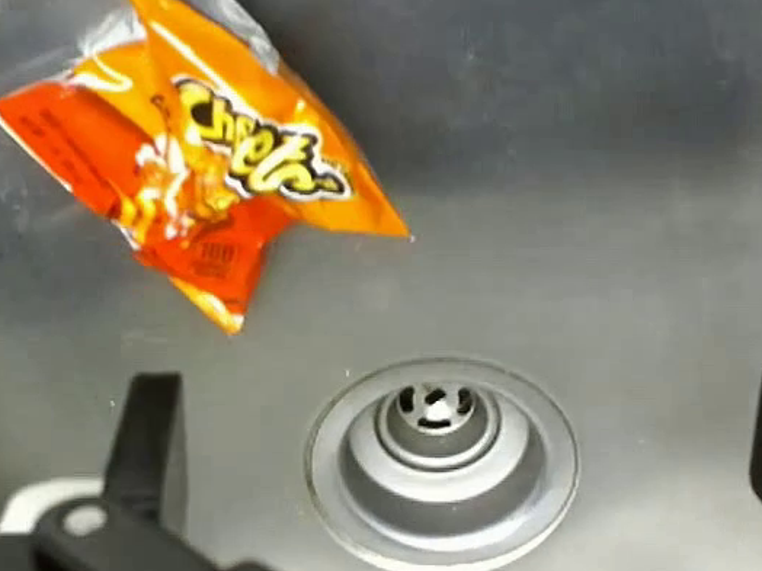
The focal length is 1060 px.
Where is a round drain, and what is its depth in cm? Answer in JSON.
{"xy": [444, 448], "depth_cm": 48.9}
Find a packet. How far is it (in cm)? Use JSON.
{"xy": [192, 143], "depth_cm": 35.0}
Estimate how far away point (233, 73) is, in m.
0.324
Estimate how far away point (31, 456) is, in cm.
45.3
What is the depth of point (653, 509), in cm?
45.5
